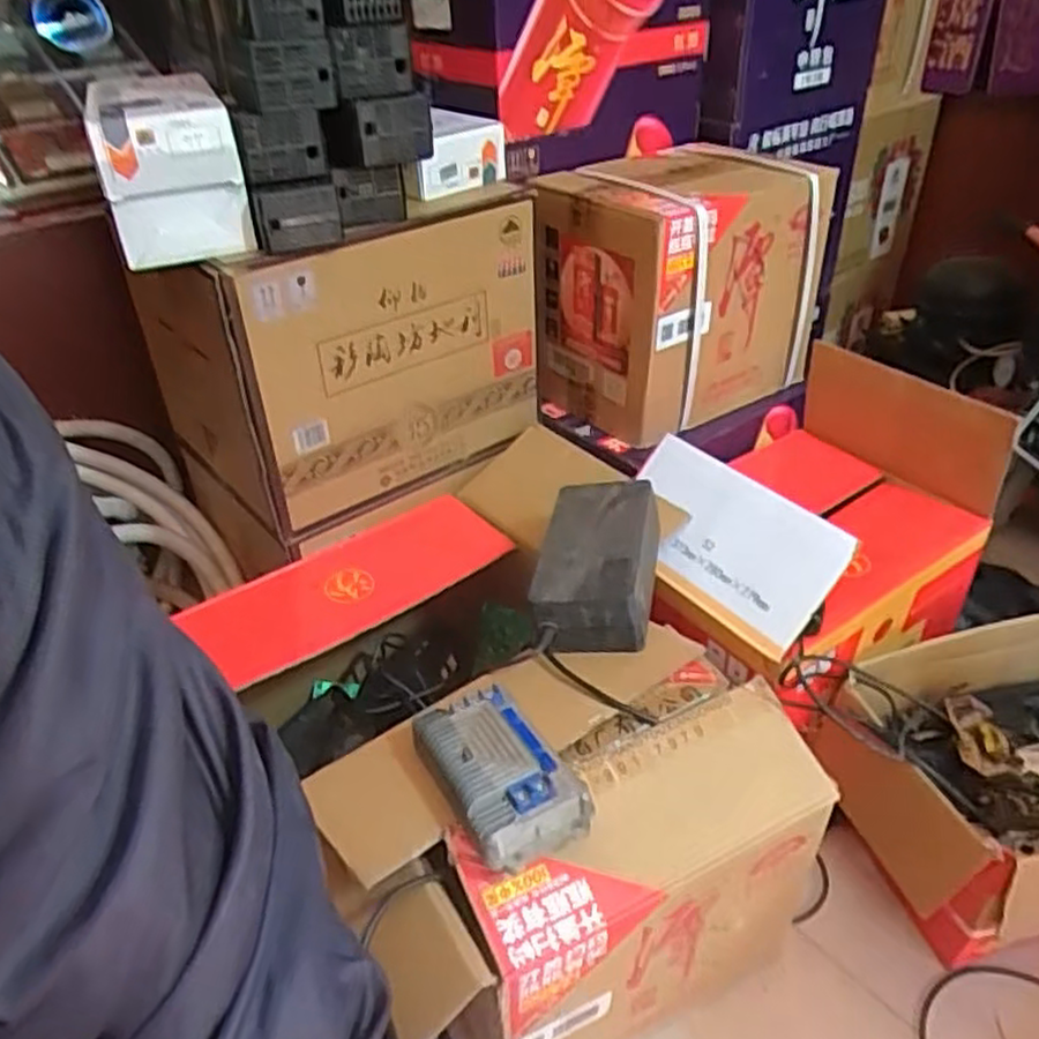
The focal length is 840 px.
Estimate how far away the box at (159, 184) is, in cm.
79.9
